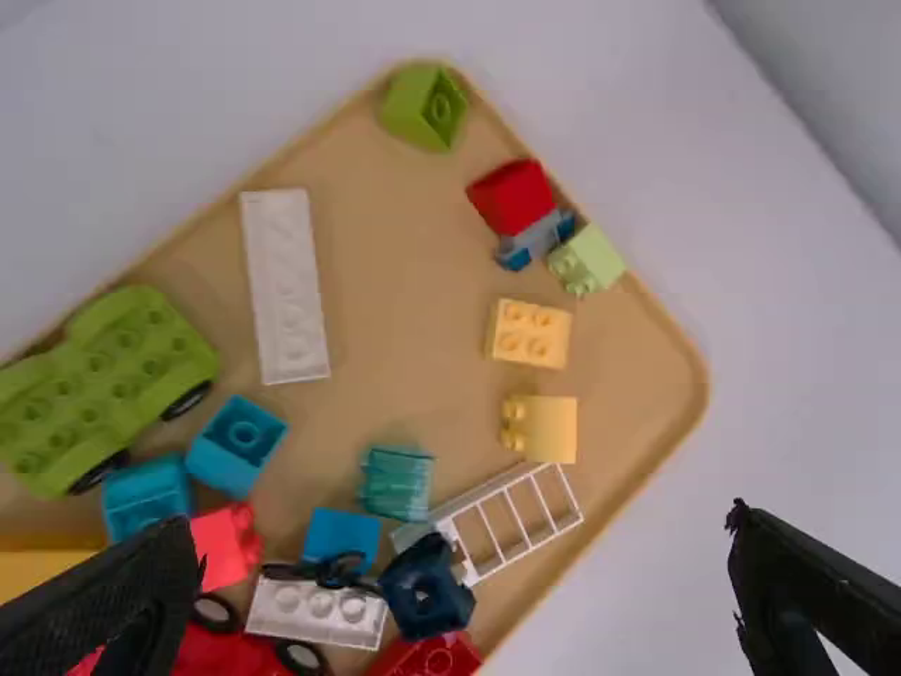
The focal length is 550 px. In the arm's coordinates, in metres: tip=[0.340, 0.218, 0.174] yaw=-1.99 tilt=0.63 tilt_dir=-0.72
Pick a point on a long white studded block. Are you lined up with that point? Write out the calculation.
Long white studded block: pixel (292, 345)
Where the gripper would land if lowered straight down: (386, 465)
Gap right in the picture ≈ -0.047 m
Gap up in the picture ≈ 0.059 m
Picture right, in the arm's axes = (cos(yaw), sin(yaw)) = (cos(-1.99), sin(-1.99)) = (-0.407, -0.913)
Picture up, in the arm's axes = (-sin(yaw), cos(yaw)) = (0.913, -0.407)
Move = gap right · picture right + gap up · picture up = -0.047 · (-0.407, -0.913) + 0.059 · (0.913, -0.407) = (0.073, 0.019) m
New position = tip + move = (0.340, 0.218) + (0.073, 0.019) = (0.413, 0.237) m
Distance to move = √(0.073² + 0.019²) = 0.075 m
Lined up (within 0.02 m)? 0.075 ≥ 0.02, so no
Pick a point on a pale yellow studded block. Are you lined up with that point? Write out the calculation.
Pale yellow studded block: pixel (527, 334)
Where the gripper would land if lowered straight down: (386, 465)
Gap right in the picture ≈ 0.074 m
Gap up in the picture ≈ 0.068 m
Picture right, in the arm's axes = (cos(yaw), sin(yaw)) = (cos(-1.99), sin(-1.99)) = (-0.407, -0.913)
Picture up, in the arm's axes = (-sin(yaw), cos(yaw)) = (0.913, -0.407)
Move = gap right · picture right + gap up · picture up = 0.074 · (-0.407, -0.913) + 0.068 · (0.913, -0.407) = (0.032, -0.095) m
New position = tip + move = (0.340, 0.218) + (0.032, -0.095) = (0.372, 0.123) m
Distance to move = √(0.032² + (-0.095)²) = 0.100 m
Lined up (within 0.02 m)? 0.100 ≥ 0.02, so no
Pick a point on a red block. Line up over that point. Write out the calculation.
Red block: pixel (511, 197)
Where the gripper would land if lowered straight down: (386, 465)
Gap right in the picture ≈ 0.063 m
Gap up in the picture ≈ 0.139 m
Picture right, in the arm's axes = (cos(yaw), sin(yaw)) = (cos(-1.99), sin(-1.99)) = (-0.407, -0.913)
Picture up, in the arm's axes = (-sin(yaw), cos(yaw)) = (0.913, -0.407)
Move = gap right · picture right + gap up · picture up = 0.063 · (-0.407, -0.913) + 0.139 · (0.913, -0.407) = (0.101, -0.114) m
New position = tip + move = (0.340, 0.218) + (0.101, -0.114) = (0.441, 0.104) m
Distance to move = √(0.101² + (-0.114)²) = 0.152 m
Lined up before moving (within 0.02 m)? 0.152 ≥ 0.02, so no
